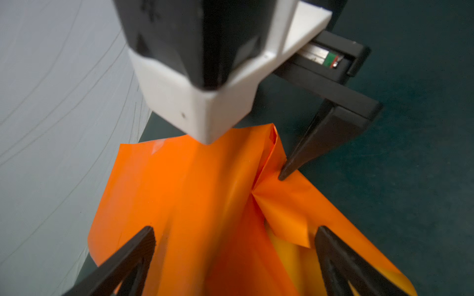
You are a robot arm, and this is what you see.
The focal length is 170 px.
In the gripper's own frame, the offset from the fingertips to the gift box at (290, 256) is 4 cm to the right, 4 cm down and 1 cm forward.
